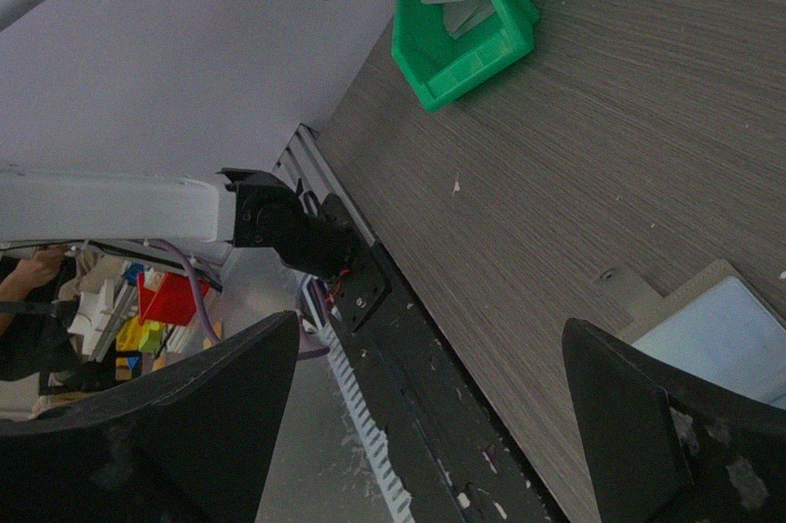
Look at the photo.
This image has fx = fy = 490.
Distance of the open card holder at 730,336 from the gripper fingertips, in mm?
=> ~192 mm
